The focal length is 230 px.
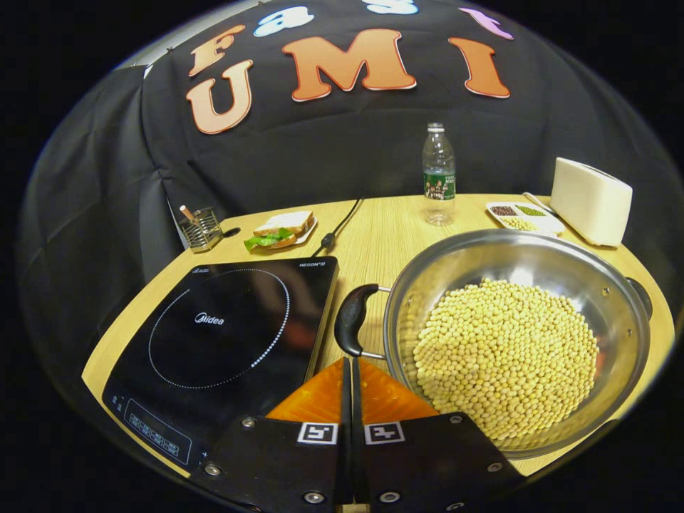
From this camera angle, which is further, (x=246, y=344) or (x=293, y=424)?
(x=246, y=344)

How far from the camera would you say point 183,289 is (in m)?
0.28

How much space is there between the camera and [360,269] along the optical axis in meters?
0.34

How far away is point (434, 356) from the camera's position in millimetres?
181

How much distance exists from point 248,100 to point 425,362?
0.83 m

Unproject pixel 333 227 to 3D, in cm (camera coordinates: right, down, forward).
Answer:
(-1.8, -7.1, 48.9)

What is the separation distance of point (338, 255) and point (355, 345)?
0.25m

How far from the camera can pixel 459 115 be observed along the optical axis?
0.47 m

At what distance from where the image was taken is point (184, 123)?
20.24 inches

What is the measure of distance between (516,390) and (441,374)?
0.265 ft

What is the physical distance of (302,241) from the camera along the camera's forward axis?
16.82 inches

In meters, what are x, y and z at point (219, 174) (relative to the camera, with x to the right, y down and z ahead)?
(-0.436, -0.329, 0.676)

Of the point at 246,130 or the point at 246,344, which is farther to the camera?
the point at 246,130

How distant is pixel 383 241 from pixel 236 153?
0.60 meters

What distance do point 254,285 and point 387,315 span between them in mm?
169

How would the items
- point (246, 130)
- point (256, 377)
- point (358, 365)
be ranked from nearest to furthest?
point (358, 365) → point (256, 377) → point (246, 130)

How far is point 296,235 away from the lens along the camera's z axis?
1.409ft

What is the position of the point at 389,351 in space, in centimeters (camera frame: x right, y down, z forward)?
(3.3, 7.5, 14.3)

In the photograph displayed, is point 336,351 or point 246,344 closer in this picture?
point 246,344

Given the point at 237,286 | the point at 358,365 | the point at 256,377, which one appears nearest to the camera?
the point at 358,365

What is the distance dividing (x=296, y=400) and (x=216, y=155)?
82.9 centimetres

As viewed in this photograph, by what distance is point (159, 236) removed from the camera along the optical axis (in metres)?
0.69

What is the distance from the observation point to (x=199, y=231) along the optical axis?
0.46m
